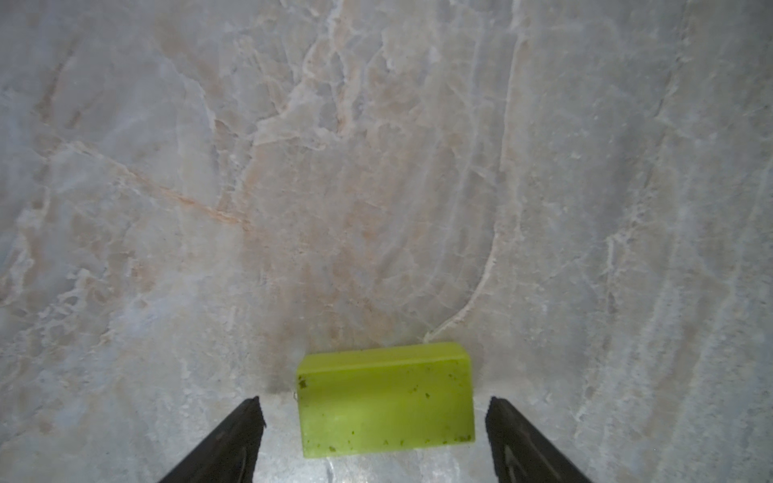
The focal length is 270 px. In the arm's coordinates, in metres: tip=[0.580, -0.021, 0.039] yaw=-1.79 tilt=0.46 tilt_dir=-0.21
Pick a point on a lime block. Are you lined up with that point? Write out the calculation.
Lime block: pixel (385, 399)
Spot straight below the gripper: (369, 415)
Error right in the image: about 0.006 m
Error up in the image: about 0.005 m
Image right, in the arm's axes = (cos(yaw), sin(yaw)) = (cos(-1.79), sin(-1.79)) = (-0.217, -0.976)
Image up, in the arm's axes = (-sin(yaw), cos(yaw)) = (0.976, -0.217)
Move = error right * image right + error up * image up = 0.006 * (-0.217, -0.976) + 0.005 * (0.976, -0.217) = (0.004, -0.007) m
Goal = tip + move = (0.580, -0.021) + (0.004, -0.007) = (0.584, -0.028) m
Length of the move = sqrt(0.004^2 + (-0.007)^2) = 0.008 m
Lined up (within 0.02 m)? 0.008 < 0.02, so yes
